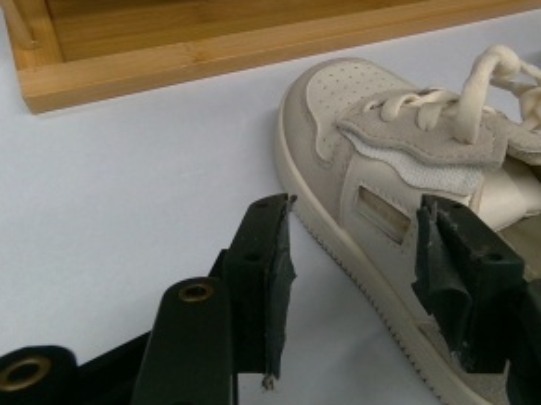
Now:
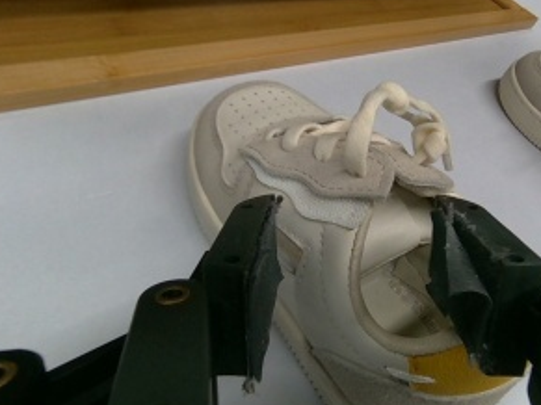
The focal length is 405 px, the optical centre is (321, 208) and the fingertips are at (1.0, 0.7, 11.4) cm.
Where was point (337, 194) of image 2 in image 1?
[446, 161]
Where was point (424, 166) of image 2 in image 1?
[535, 133]
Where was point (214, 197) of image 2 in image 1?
[308, 173]
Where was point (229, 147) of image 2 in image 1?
[322, 122]
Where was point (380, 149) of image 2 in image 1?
[487, 116]
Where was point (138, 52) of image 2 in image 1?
[221, 37]
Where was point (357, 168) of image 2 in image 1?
[468, 134]
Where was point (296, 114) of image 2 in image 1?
[385, 88]
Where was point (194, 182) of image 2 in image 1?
[285, 160]
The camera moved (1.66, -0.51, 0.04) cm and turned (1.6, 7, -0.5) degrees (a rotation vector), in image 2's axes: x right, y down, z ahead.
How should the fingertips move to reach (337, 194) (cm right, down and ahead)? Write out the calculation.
In image 1: (446, 161)
Lens distortion: small
With the camera's turn undone = (446, 161) rotated by (-1.6, -7, 0.5) degrees = (394, 174)
Disparity in x = 394 - 337 = 57 px
Pixels from centre = 394 - 321 = 73 px
Depth = (focal length * move right - pixels from centre * move ahead) / disparity = (405 * 1.66 - 73 * 0.04) / 57 = (672.3 - 2.92) / 57 = 669.38 / 57 = 11.7 cm
Right of the camera = (x - centre x) * depth / focal length = (337 - 321) * 11.7 / 405 = 0.5 cm
Down from the camera = (y - centre y) * depth / focal length = (194 - 208) * 11.7 / 405 = -0.4 cm
Offset = (right, down, depth) - fingertips = (0.5, -0.4, 11.7) - (1.0, 0.7, 11.4) = (-0.5, -1.1, 0.3) cm
Between the fingers? maybe
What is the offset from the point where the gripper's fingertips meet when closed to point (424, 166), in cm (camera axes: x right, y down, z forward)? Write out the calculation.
In image 1: (535, 133)
Lens distortion: small
With the camera's turn undone = (535, 133) rotated by (-1.6, -7, 0.5) degrees = (475, 150)
Disparity in x = 475 - 424 = 51 px
Pixels from centre = 475 - 321 = 154 px
Depth = (focal length * move right - pixels from centre * move ahead) / disparity = (405 * 1.66 - 154 * 0.04) / 51 = (672.3 - 6.16) / 51 = 666.14 / 51 = 13.1 cm
Right of the camera = (x - centre x) * depth / focal length = (424 - 321) * 13.1 / 405 = 3.3 cm
Down from the camera = (y - centre y) * depth / focal length = (166 - 208) * 13.1 / 405 = -1.4 cm
Offset = (right, down, depth) - fingertips = (3.3, -1.4, 13.1) - (1.0, 0.7, 11.4) = (2.3, -2.1, 1.7) cm
Between the fingers? no
